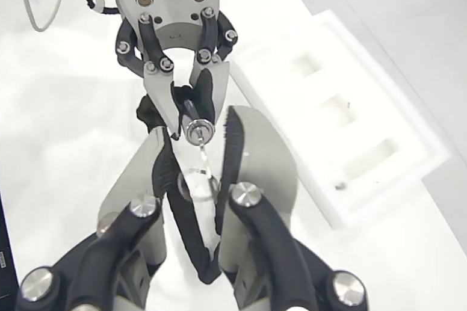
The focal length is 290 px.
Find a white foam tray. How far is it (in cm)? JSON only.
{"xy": [358, 142], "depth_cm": 42.4}
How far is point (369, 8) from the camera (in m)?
1.33
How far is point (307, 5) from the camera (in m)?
1.34
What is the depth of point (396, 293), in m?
0.38
